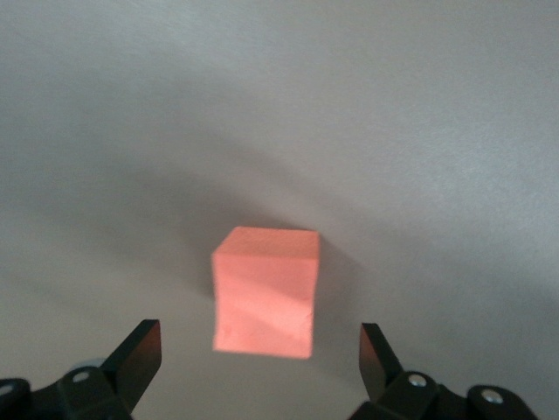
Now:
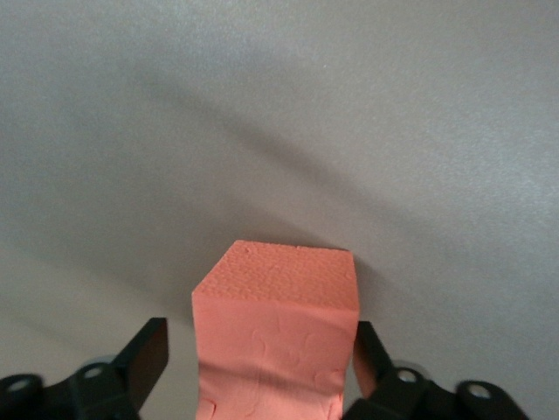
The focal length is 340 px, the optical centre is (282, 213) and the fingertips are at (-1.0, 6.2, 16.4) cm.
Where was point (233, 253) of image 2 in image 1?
[234, 233]
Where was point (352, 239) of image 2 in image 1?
[318, 223]
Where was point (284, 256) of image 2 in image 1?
[270, 235]
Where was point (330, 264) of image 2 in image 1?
[303, 239]
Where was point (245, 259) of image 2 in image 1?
[244, 236]
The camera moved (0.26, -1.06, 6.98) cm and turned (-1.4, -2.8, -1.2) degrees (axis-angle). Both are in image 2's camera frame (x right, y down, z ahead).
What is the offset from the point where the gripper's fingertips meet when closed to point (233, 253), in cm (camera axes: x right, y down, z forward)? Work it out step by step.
Match in image 1: (234, 233)
Lens distortion: small
Without the rotation = (234, 233) rotated by (1.4, 2.8, 1.2) degrees = (251, 224)
Shift in y = 224 - 253 = -29 px
Pixels from centre = 224 - 213 = 11 px
Depth = (focal length * move down - pixels from centre * move ahead) / shift = (340 * (-1.06) - 11 * 6.98) / (-29) = (-360.4 - 76.78) / (-29) = -437.18 / (-29) = 15.1 cm
Right of the camera = (x - centre x) * depth / focal length = (233 - 282) * 15.1 / 340 = -2.2 cm
Down from the camera = (y - centre y) * depth / focal length = (253 - 213) * 15.1 / 340 = 1.8 cm
Offset = (right, down, depth) - fingertips = (-2.2, 1.8, 15.1) - (-1.0, 6.2, 16.4) = (-1.2, -4.4, -1.3) cm
Between the fingers? no
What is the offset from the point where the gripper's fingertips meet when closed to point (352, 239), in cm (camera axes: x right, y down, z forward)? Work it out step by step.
Match in image 1: (318, 223)
Lens distortion: small
Without the rotation = (318, 223) rotated by (1.4, 2.8, 1.2) degrees = (335, 216)
Shift in y = 216 - 239 = -23 px
Pixels from centre = 216 - 213 = 3 px
Depth = (focal length * move down - pixels from centre * move ahead) / shift = (340 * (-1.06) - 3 * 6.98) / (-23) = (-360.4 - 20.94) / (-23) = -381.34 / (-23) = 16.6 cm
Right of the camera = (x - centre x) * depth / focal length = (352 - 282) * 16.6 / 340 = 3.4 cm
Down from the camera = (y - centre y) * depth / focal length = (239 - 213) * 16.6 / 340 = 1.3 cm
Offset = (right, down, depth) - fingertips = (3.4, 1.3, 16.6) - (-1.0, 6.2, 16.4) = (4.4, -4.9, 0.2) cm
Between the fingers? no
